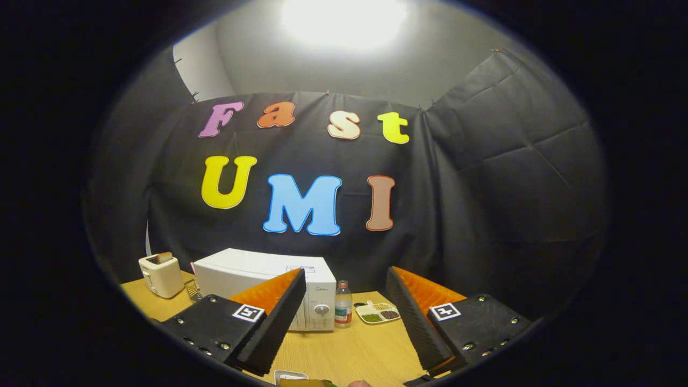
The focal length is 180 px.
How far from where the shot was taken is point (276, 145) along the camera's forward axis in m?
0.82

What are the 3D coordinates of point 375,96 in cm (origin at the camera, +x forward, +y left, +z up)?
(114.6, -21.3, 93.7)

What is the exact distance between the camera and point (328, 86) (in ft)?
3.89

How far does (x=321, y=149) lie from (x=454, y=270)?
0.93 metres

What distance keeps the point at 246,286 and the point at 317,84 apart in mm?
1637

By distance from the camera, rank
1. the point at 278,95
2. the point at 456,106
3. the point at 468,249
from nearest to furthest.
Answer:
the point at 468,249
the point at 456,106
the point at 278,95

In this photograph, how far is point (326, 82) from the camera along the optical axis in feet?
3.98

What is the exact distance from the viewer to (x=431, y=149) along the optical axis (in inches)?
36.01

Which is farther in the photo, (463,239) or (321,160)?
(321,160)

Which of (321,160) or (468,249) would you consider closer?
(468,249)

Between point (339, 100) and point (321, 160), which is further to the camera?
point (339, 100)

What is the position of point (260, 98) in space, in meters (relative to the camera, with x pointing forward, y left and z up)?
(0.872, 0.585, 0.782)

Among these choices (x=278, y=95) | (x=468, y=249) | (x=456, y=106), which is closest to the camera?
(x=468, y=249)

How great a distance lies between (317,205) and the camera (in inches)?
31.07

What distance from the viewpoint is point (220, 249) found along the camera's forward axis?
0.66m

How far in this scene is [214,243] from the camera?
65.6 centimetres

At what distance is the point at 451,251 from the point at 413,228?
0.781 ft

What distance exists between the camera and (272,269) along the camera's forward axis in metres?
0.42

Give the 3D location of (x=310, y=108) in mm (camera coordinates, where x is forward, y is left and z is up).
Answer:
(898, 228, 624)

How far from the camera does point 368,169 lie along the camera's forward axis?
87.6 cm

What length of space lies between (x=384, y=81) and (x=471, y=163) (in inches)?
49.22

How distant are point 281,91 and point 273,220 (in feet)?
3.30

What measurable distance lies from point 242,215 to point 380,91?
1450mm
